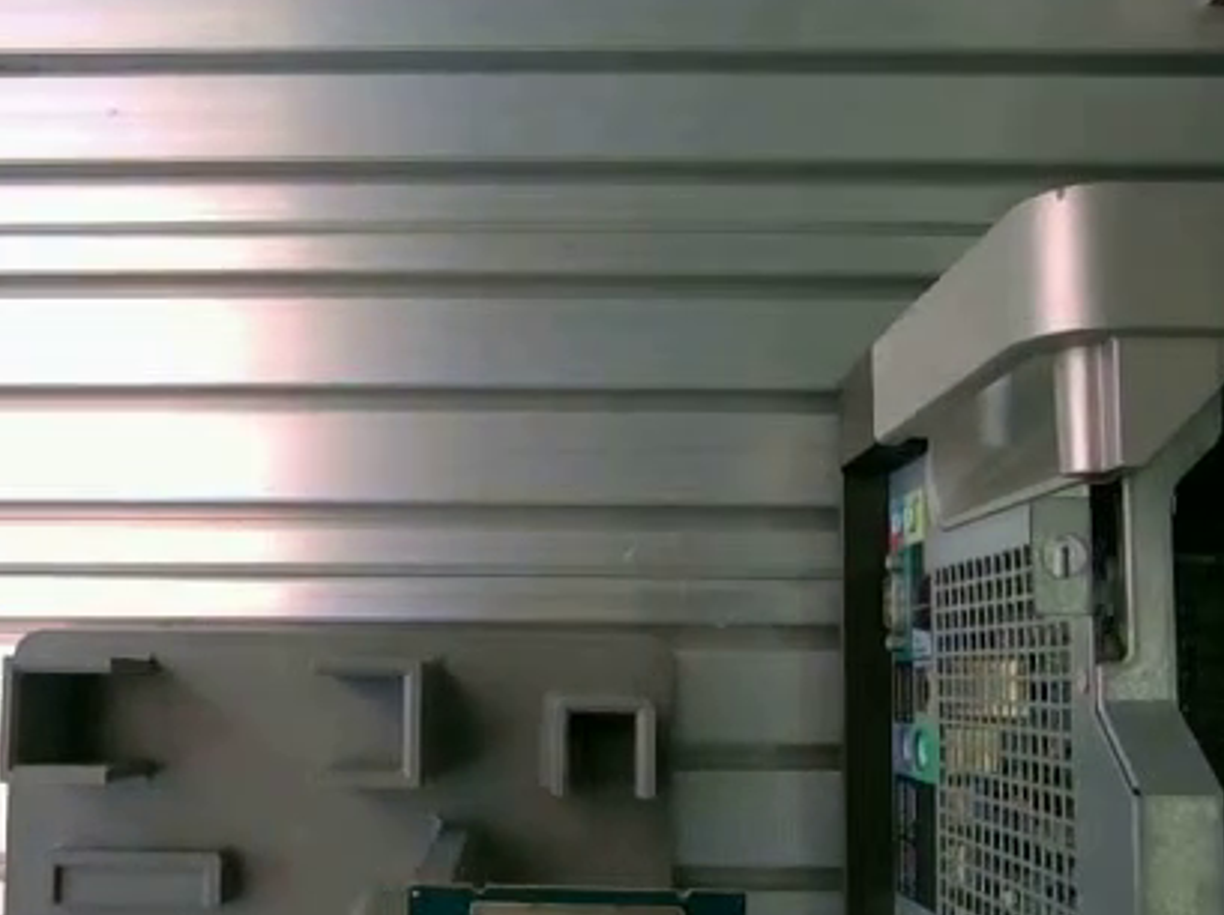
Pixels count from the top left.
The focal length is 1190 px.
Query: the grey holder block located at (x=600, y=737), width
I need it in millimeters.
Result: 33 millimeters.
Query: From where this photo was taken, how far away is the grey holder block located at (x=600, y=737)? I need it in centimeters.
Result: 37.6 centimeters.
